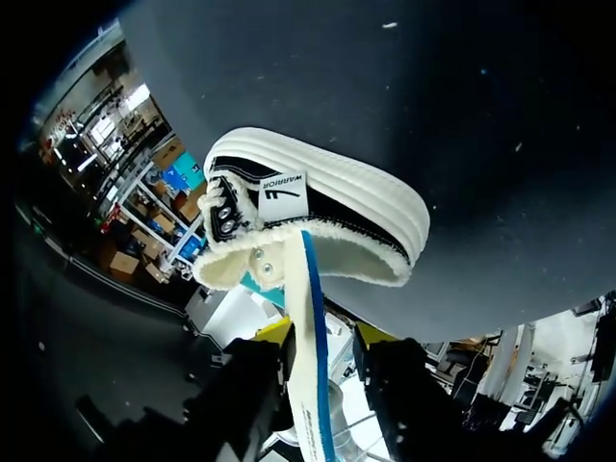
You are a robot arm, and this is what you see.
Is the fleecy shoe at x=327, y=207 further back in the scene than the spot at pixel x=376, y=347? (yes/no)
Yes.
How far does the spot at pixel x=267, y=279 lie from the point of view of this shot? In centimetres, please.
Around 19.0 centimetres.
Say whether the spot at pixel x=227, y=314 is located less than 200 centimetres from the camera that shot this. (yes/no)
No.
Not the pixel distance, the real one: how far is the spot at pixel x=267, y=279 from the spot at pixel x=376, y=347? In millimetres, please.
Around 137 millimetres.
